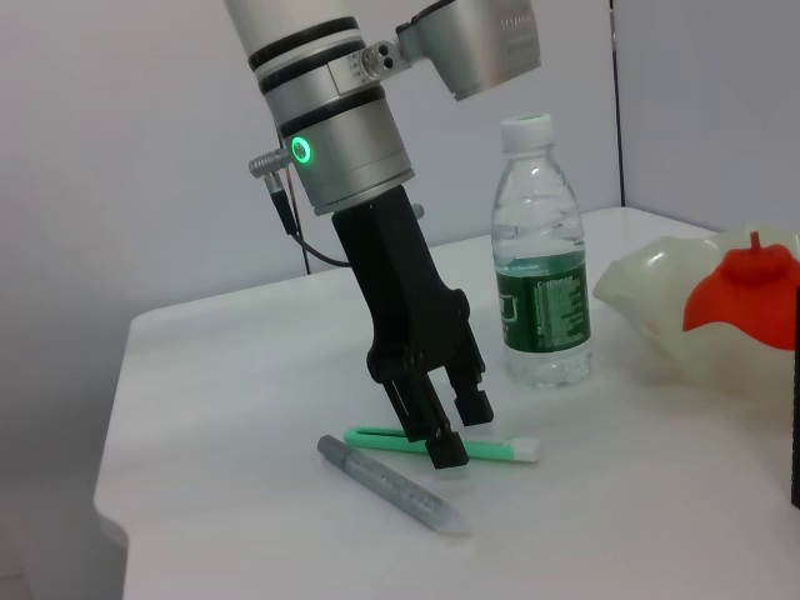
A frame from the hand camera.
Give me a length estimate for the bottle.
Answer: 7.0 inches
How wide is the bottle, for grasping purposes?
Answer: 2.3 inches
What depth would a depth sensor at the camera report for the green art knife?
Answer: 17.1 inches
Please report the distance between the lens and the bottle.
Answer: 18.8 inches
